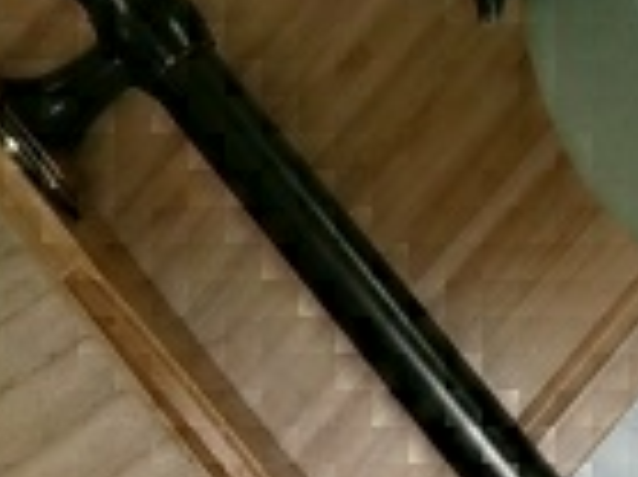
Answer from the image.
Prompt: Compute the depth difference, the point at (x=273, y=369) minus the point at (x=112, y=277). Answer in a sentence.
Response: Depth-wise, the point at (x=273, y=369) exceeds the point at (x=112, y=277) by 7.5 centimetres.

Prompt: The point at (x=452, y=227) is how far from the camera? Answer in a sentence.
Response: Measured from the camera, the point at (x=452, y=227) is 44.8 centimetres away.

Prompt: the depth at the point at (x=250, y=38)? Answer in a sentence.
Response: The depth at the point at (x=250, y=38) is 45.6 centimetres.

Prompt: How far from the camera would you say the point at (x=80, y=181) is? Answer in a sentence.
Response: From the look of it, the point at (x=80, y=181) is 45.5 centimetres from the camera.

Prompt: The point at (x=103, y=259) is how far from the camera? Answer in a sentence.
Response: Relative to the camera, the point at (x=103, y=259) sits at a depth of 38.4 centimetres.

